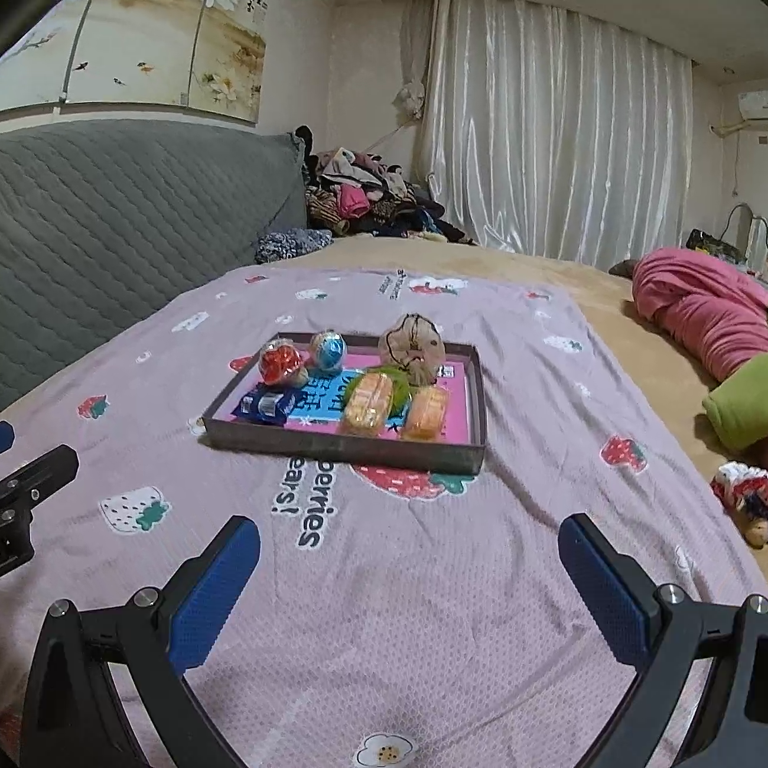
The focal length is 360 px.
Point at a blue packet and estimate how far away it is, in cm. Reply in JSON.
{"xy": [266, 404], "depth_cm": 38.6}
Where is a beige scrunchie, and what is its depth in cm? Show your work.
Position in the image: (411, 345)
Edges: (388, 330), (441, 367)
Span in pixels = √((441 − 388)² + (367 − 330)²) = 65 px
Real span ≈ 8.7 cm
Depth = focal length × real span ÷ span in pixels = 360 × 8.7 ÷ 65 = 48.2 cm
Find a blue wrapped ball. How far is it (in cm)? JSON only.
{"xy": [326, 348], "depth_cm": 46.4}
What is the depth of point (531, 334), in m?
0.63
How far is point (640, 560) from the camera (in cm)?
24.6
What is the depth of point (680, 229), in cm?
215.0
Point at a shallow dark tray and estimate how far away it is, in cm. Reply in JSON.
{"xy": [342, 451], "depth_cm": 35.2}
